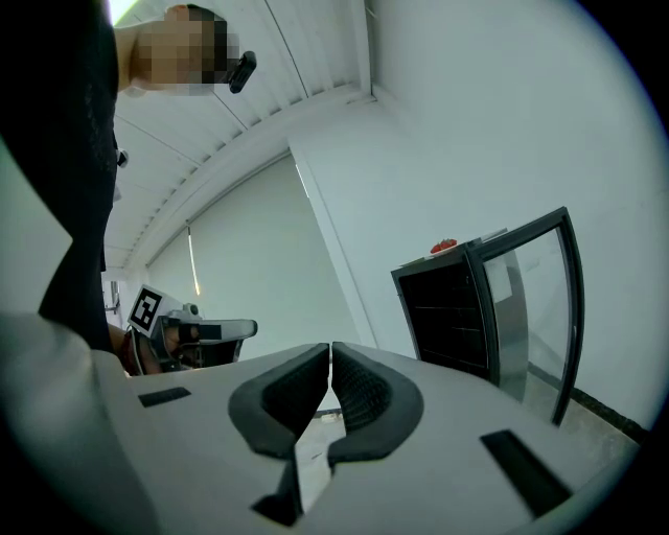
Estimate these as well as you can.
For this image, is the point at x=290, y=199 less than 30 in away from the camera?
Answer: No.
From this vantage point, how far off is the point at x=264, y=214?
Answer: ~141.2 cm.
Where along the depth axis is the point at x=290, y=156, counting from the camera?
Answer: ~143.5 cm.
